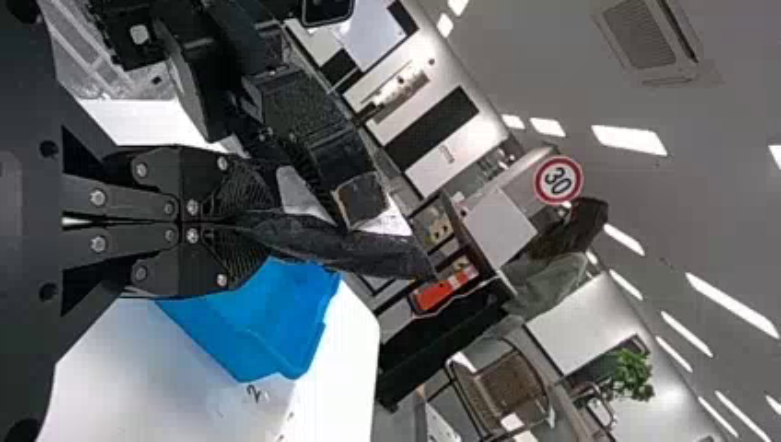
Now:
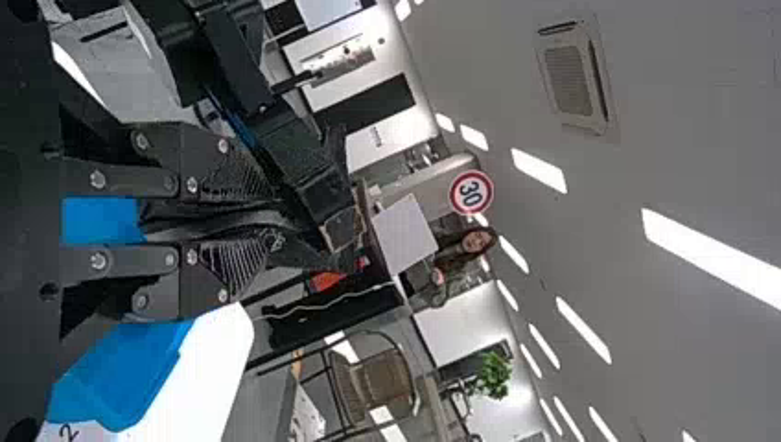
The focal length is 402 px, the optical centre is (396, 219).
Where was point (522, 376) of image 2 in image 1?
[667, 373]
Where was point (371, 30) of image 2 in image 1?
[419, 54]
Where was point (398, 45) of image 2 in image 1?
[449, 60]
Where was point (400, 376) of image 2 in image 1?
[528, 376]
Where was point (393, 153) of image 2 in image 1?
[466, 166]
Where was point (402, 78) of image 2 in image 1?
[460, 90]
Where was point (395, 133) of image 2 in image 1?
[464, 146]
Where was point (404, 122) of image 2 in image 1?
[471, 132]
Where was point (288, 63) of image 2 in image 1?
[350, 107]
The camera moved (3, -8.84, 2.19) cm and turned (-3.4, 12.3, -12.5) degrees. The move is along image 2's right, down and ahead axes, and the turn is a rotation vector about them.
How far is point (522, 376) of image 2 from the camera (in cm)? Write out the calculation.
Same point in image 1: (667, 373)
Lens distortion: small
Corrected for the turn = (667, 373) rotated by (3.4, -12.3, 12.5) degrees = (521, 372)
Disparity in y = 372 - 376 = -4 px, too small to triangulate
Depth by eye ~ 924.8 cm
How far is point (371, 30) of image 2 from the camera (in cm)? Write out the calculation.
Same point in image 1: (419, 54)
Lens distortion: small
Corrected for the turn = (419, 54) rotated by (3.4, -12.3, 12.5) degrees = (371, 25)
Disparity in y = 25 - 30 = -5 px, too small to triangulate
Depth by eye ~ 742.4 cm
